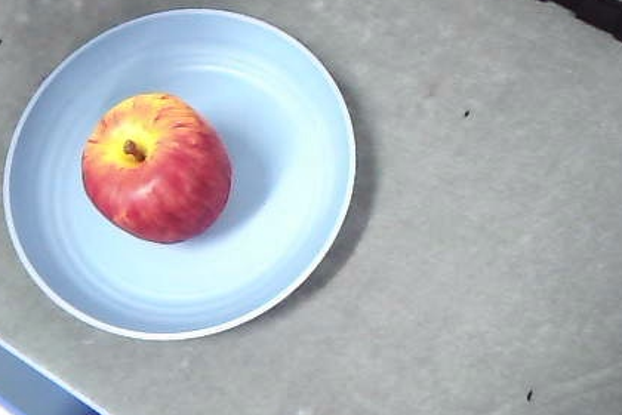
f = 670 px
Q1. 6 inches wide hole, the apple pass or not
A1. Yes.

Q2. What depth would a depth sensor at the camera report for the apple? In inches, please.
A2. 12.7 inches.

